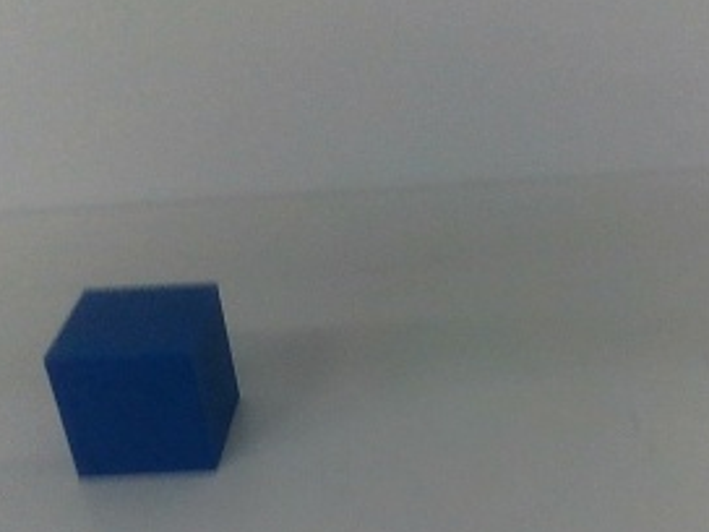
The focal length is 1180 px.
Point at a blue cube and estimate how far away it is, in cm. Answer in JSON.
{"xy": [144, 382], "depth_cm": 40.5}
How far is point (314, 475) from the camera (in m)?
0.423
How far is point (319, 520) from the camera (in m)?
0.400
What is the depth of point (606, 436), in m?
0.432
